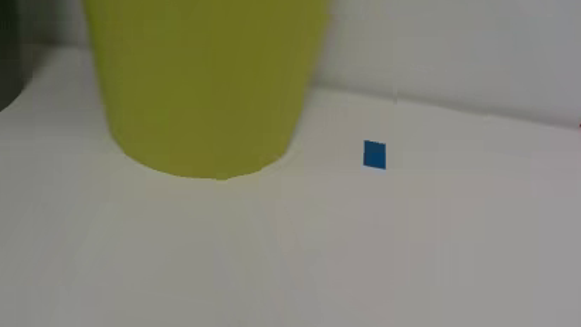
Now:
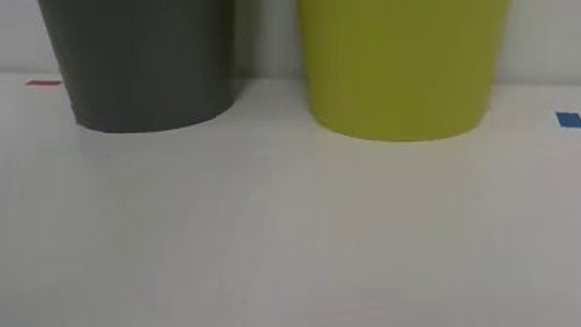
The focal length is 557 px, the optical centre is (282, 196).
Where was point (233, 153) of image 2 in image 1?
[4, 184]
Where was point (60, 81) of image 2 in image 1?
out of view
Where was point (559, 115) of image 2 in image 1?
[366, 144]
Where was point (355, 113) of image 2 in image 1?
[150, 143]
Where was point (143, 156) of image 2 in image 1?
out of view
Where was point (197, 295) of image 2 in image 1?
out of view
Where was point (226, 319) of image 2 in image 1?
out of view
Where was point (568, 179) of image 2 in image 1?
[352, 247]
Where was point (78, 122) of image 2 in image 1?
out of view
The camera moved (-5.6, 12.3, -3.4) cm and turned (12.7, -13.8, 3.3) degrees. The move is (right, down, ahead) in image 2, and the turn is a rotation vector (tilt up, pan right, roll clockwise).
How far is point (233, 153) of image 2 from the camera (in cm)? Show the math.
Same point in image 1: (4, 184)
Lens distortion: small
Corrected for the turn = (4, 184) rotated by (-12.7, 13.8, -3.3) degrees = (156, 317)
Disparity in y = 317 − 153 = 164 px
Pixels from centre = 317 − 196 = 121 px
Depth = (focal length × move down − pixels from centre × move ahead) / disparity = (557 × 12.3 − 121 × (-3.4)) / 164 = (6851.1 − (-411.4)) / 164 = 7262.5 / 164 = 44.3 cm
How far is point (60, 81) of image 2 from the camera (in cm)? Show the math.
Same point in image 1: out of view, so can't triangulate
Depth by eye ≈ 65.9 cm
